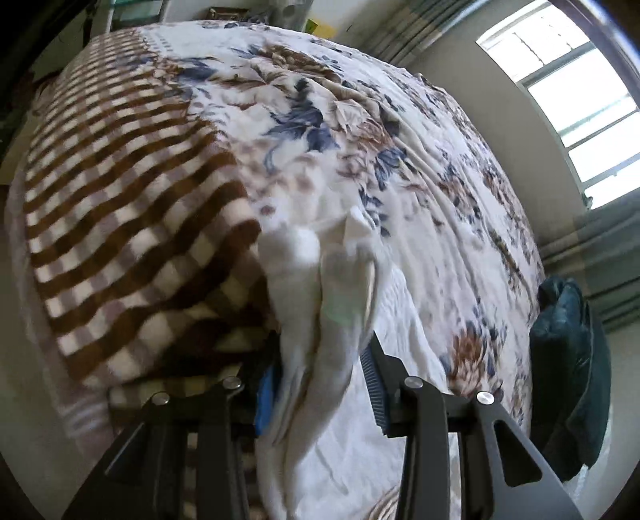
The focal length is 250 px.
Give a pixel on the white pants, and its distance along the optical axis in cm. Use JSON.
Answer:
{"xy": [320, 304], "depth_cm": 9.6}

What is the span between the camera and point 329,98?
0.982ft

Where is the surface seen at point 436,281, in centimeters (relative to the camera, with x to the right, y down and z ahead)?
(14.7, 1.4, 29.6)

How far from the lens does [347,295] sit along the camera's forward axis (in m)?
0.092

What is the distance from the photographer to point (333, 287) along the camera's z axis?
9.3 centimetres

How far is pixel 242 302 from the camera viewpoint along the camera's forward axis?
0.128m

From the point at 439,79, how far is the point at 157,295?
2.024 meters

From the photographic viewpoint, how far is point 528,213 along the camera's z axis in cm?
117.0

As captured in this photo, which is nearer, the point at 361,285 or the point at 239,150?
the point at 361,285

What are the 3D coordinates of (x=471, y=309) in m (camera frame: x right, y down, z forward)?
(0.236, 0.062, 0.338)

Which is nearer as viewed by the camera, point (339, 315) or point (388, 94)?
point (339, 315)

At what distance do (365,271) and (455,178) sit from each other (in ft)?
1.666

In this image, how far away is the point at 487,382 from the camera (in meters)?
0.326

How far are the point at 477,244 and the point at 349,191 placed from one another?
0.328 metres

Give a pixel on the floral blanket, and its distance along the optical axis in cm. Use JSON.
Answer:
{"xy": [399, 133], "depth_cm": 39.1}

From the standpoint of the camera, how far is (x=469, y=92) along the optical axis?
1125 mm

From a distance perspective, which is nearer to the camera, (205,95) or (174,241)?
(174,241)

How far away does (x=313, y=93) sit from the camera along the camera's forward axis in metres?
0.277

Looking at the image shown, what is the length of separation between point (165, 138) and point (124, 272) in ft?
0.387
